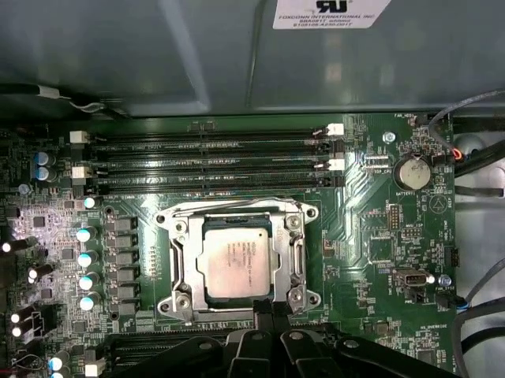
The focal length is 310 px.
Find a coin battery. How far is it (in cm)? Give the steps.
Position in the image: (411, 172)
Endpoints: (394, 173), (431, 173)
Size in the image = 431 − 394 = 37 px
True size ≈ 2.3 cm
Depth = focal length × true size ÷ size in the image = 310 × 2.3 ÷ 37 = 19.3 cm
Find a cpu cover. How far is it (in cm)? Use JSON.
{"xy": [295, 253], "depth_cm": 19.2}
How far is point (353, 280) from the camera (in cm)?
20.0
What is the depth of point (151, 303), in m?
0.19
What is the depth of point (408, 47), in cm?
11.0
